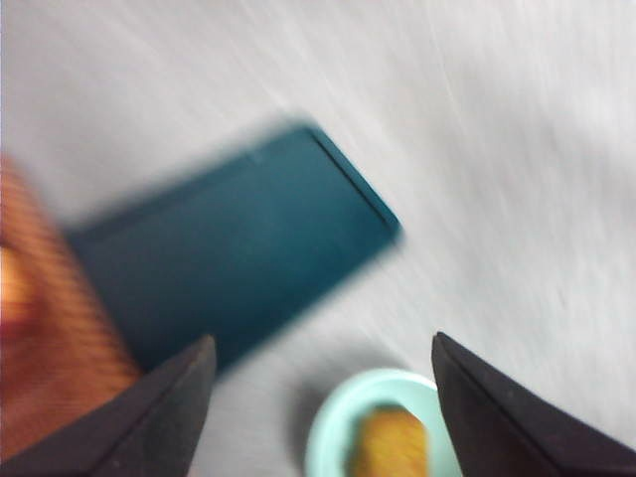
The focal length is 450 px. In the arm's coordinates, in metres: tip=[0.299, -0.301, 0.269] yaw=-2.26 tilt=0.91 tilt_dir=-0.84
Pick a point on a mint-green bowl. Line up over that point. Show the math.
Mint-green bowl: pixel (329, 442)
Spot straight below the gripper: (267, 450)
Offset right in the picture ≈ 0.047 m
Offset up in the picture ≈ 0.006 m
Picture right, in the arm's axes = (cos(yaw), sin(yaw)) = (cos(-2.26), sin(-2.26)) = (-0.636, -0.772)
Picture up, in the arm's axes = (-sin(yaw), cos(yaw)) = (0.772, -0.636)
Move = offset right · picture right + offset up · picture up = 0.047 · (-0.636, -0.772) + 0.006 · (0.772, -0.636) = (-0.025, -0.040) m
Goal = tip + move = (0.299, -0.301) + (-0.025, -0.040) = (0.274, -0.341) m
Distance to move = √((-0.025)² + (-0.040)²) = 0.047 m
Lined up before the move (within 0.02 m)? 0.047 ≥ 0.02, so no
